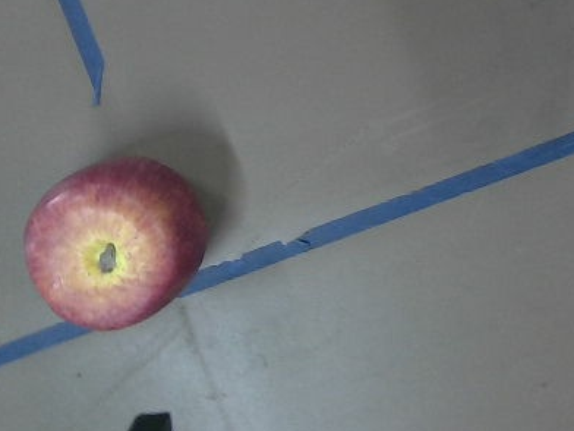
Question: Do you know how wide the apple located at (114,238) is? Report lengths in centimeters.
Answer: 7.4 centimeters

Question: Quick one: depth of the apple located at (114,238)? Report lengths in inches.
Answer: 10.8 inches

